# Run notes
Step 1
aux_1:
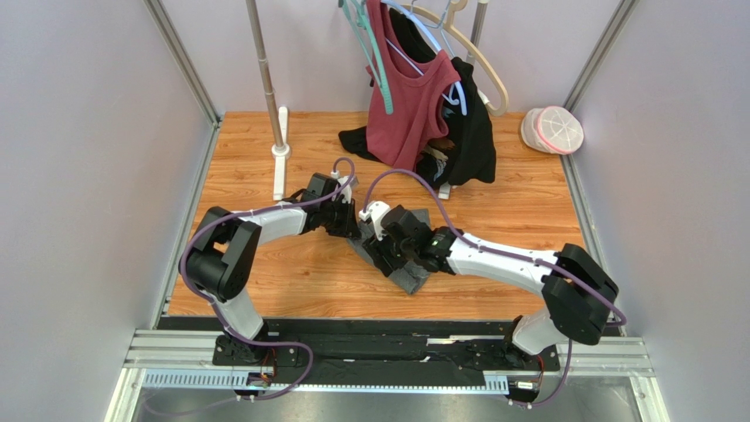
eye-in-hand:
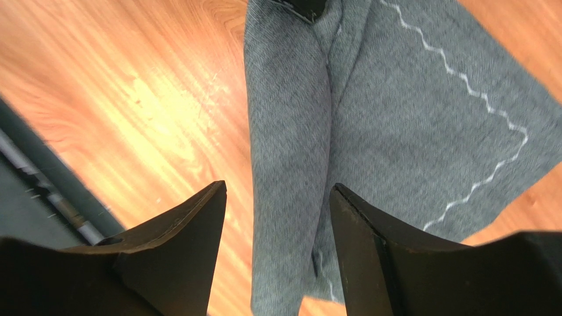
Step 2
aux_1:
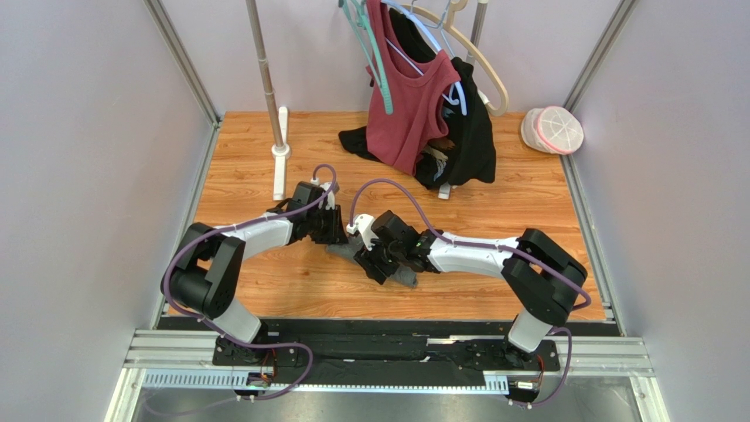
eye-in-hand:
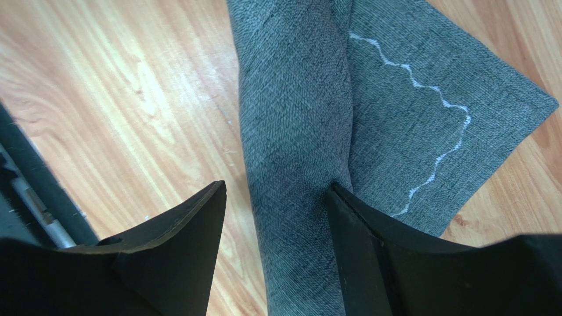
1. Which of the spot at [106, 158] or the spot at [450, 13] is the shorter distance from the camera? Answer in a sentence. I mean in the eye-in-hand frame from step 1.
The spot at [450, 13] is closer to the camera.
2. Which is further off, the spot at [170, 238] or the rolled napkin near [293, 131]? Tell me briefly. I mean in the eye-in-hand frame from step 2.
Probably the rolled napkin near [293, 131].
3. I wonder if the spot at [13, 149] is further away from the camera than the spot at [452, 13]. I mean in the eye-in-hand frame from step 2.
Yes
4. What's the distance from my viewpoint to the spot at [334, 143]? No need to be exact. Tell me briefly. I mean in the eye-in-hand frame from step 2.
About 13 cm.
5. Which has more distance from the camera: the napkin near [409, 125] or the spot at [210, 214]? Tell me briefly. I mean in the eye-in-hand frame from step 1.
Looks like the napkin near [409, 125].
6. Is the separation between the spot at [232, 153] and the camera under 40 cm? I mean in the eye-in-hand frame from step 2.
Yes
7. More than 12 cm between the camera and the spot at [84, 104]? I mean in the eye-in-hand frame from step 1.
Yes
